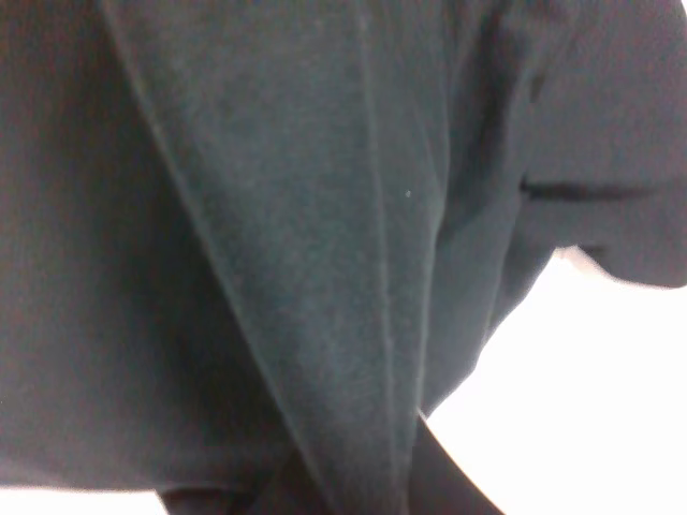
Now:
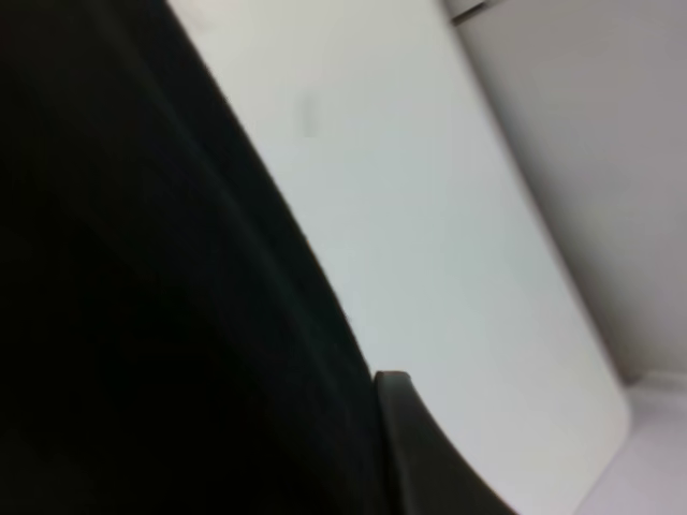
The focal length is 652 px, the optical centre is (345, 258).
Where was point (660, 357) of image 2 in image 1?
out of view
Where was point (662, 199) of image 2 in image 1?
out of view
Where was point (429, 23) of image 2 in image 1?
out of view
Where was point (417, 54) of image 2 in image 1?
out of view
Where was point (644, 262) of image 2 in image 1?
out of view
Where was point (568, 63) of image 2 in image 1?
out of view
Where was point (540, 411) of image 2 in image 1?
out of view
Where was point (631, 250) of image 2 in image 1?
out of view
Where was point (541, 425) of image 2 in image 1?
out of view
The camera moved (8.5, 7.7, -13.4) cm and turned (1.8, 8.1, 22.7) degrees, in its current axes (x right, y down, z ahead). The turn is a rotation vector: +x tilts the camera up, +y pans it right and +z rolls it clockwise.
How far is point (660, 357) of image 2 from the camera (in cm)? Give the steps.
Match in image 1: out of view, so can't triangulate
Depth by eye ~ 66.3 cm
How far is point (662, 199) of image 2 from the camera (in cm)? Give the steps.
Match in image 1: out of view, so can't triangulate
Depth by eye ~ 56.5 cm
